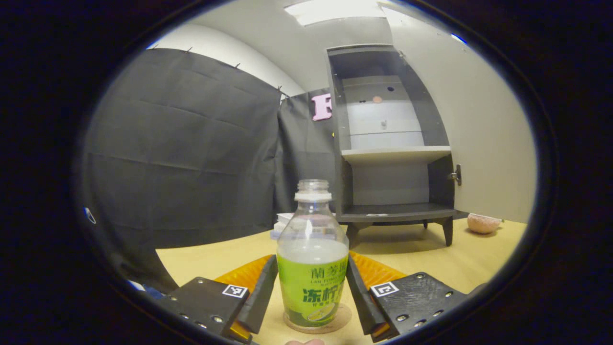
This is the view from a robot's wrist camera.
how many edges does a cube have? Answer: twelve
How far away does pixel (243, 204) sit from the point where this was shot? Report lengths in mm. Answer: 1038
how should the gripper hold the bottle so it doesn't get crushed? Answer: gently, around the middle, kept upright
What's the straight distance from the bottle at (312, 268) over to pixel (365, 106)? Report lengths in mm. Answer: 893
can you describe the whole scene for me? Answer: a clear bottle with a green label stands between two black and orange gripper fingers on a light wooden surface. behind it there's a dark, open cabinet with a pale shelf, and a small pinkish bowl sits off to the right. black sheeting hangs on the left, with a pink letter on it near the cabinet.
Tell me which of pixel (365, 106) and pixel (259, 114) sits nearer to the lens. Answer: pixel (365, 106)
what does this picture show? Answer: a fisheye view of a gripper around a clear plastic bottle with a green label, on a light wooden surface with a dark cabinet behind it.
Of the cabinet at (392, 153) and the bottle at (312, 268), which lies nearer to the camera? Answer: bottle
